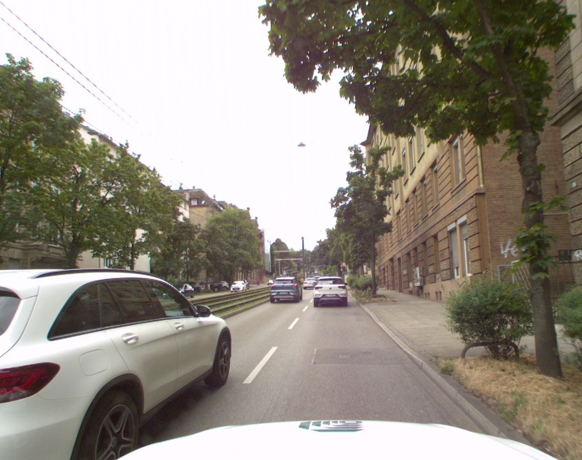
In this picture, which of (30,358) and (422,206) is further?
(422,206)

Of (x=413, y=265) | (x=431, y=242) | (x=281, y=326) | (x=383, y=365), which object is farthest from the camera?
(x=413, y=265)

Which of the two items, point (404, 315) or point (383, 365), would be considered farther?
point (404, 315)

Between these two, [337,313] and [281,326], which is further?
[337,313]

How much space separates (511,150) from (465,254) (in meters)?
10.8

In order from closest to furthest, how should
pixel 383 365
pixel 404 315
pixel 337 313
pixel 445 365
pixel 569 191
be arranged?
1. pixel 445 365
2. pixel 383 365
3. pixel 569 191
4. pixel 404 315
5. pixel 337 313

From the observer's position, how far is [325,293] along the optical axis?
18.8 metres

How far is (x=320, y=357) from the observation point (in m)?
7.15

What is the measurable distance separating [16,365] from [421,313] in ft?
42.0

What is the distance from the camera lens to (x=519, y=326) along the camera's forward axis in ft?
16.1

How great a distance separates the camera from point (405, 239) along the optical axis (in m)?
26.1

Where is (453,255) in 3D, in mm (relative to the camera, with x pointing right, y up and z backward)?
(6921, -1075, -15845)

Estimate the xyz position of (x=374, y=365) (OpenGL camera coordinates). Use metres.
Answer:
(1.44, -2.27, -6.28)

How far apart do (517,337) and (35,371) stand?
551 centimetres

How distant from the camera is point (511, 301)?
4.46 metres

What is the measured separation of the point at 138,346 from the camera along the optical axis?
3.36 meters

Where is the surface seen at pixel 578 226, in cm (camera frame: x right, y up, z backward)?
(604, 8, -767)

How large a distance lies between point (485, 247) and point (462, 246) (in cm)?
265

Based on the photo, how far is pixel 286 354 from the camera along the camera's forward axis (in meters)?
7.54

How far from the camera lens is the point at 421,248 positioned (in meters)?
20.9

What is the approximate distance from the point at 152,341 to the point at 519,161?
180 inches

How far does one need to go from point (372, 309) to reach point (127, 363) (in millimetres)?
13051

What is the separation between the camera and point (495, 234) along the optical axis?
12.4 metres
